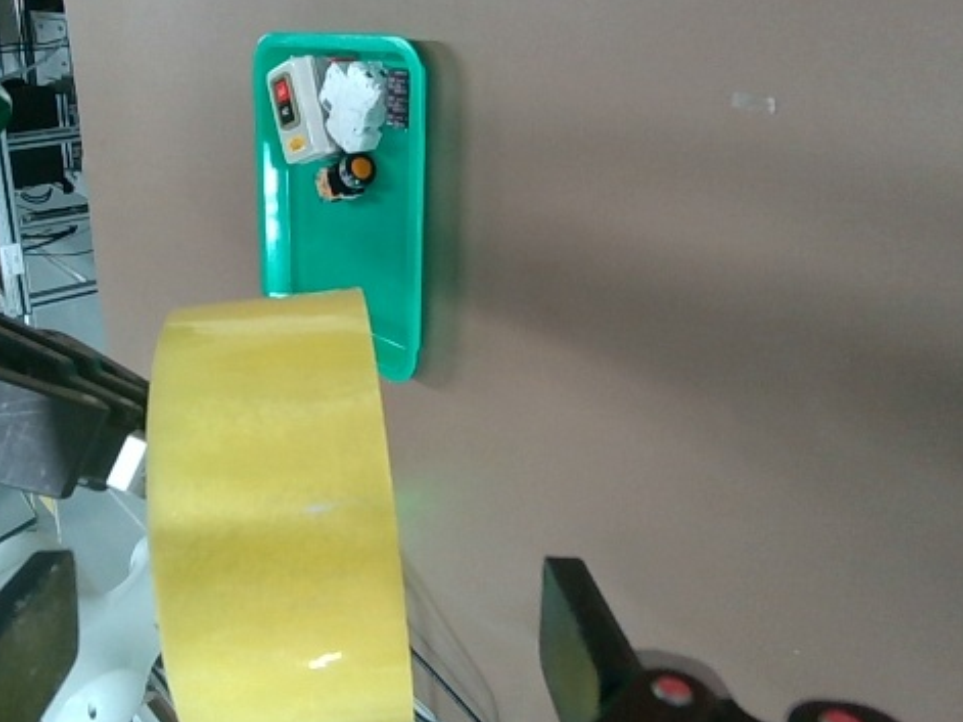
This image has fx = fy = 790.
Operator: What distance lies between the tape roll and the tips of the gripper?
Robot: 1.8 cm
